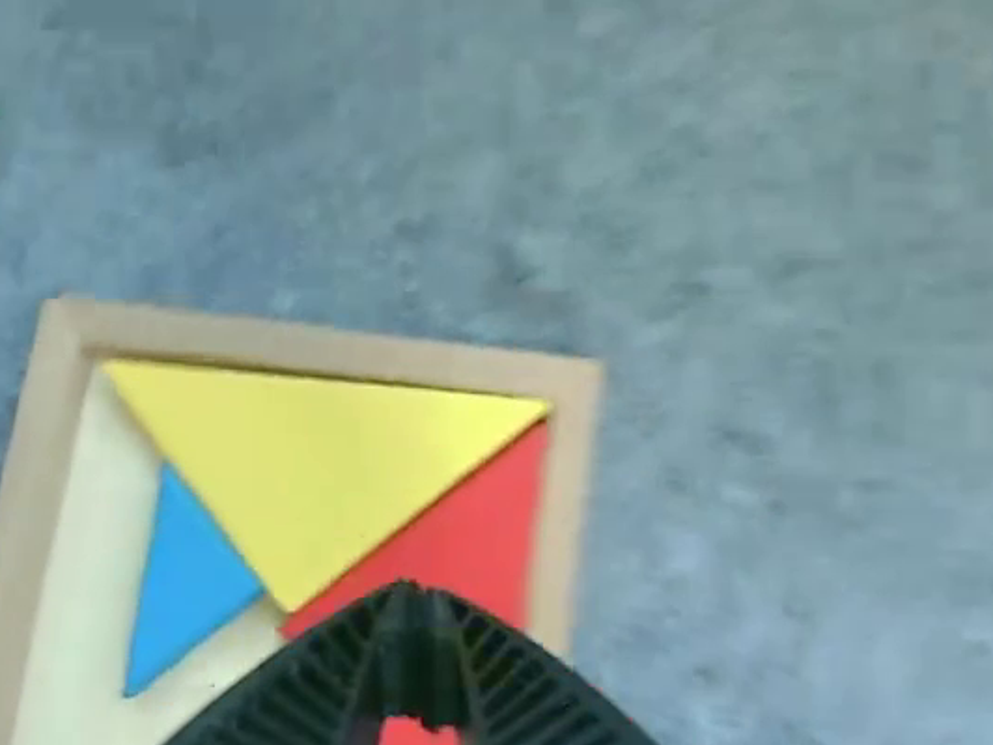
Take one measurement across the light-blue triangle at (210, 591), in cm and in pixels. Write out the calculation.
Physical size: about 2.3 cm
Edge pixels: (142, 579), (254, 599)
Apparent size = sqrt((254 - 142)^2 + (599 - 579)^2) = 114 px
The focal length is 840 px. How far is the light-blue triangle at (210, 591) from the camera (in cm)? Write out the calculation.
Distance = focal length * physical size / apparent size = 840 * 2.3 / 114 = 16.9 cm
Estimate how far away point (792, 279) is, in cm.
19.4
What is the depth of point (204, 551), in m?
0.173
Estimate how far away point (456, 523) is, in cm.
17.5
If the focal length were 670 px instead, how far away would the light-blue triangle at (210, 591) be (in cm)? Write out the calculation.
Distance = focal length * physical size / apparent size = 670 * 2.3 / 114 = 13.5 cm
